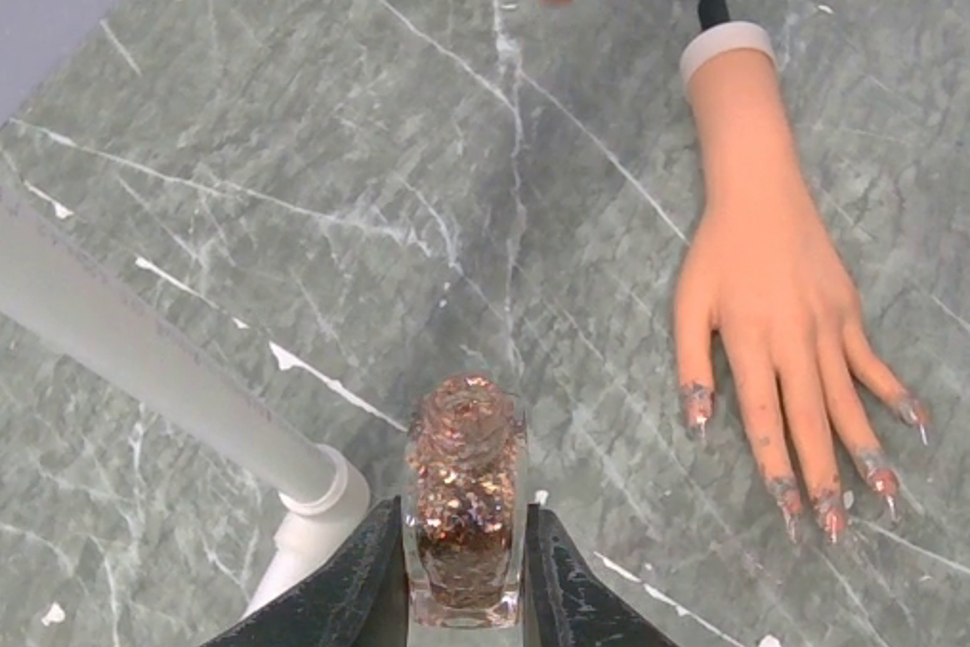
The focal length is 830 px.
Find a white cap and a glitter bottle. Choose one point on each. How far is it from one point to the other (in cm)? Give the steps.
White cap: pixel (738, 35), depth ≈ 41.9 cm
Glitter bottle: pixel (466, 432), depth ≈ 13.2 cm
Gap in the image plane ≈ 23.6 cm
Depth gap = 41.9 - 13.2 = 28.7 cm
Straight-line distance = √(gap in the image plane² + depth gap²) = √(23.6² + 28.7²) = 37.2 cm
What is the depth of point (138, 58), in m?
0.546
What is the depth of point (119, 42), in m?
0.553
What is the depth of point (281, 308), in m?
0.463
